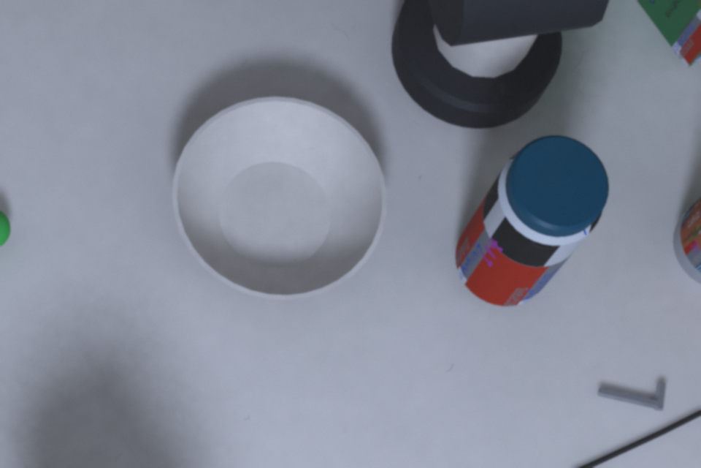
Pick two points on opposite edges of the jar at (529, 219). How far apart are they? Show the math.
Physical size ≈ 6.0 cm
Opposite edges: (489, 189), (572, 252)
Size in the image = √((572 − 489)² + (252 − 189)²) = 104 px
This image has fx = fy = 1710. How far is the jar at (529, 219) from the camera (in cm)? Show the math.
Distance = focal length × physical size / size in the image = 1710 × 6.0 / 104 = 98.7 cm
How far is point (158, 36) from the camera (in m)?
1.114
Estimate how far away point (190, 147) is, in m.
1.053
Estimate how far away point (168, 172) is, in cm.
108.5
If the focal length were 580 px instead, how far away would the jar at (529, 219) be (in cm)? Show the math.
Distance = focal length × physical size / size in the image = 580 × 6.0 / 104 = 33.5 cm
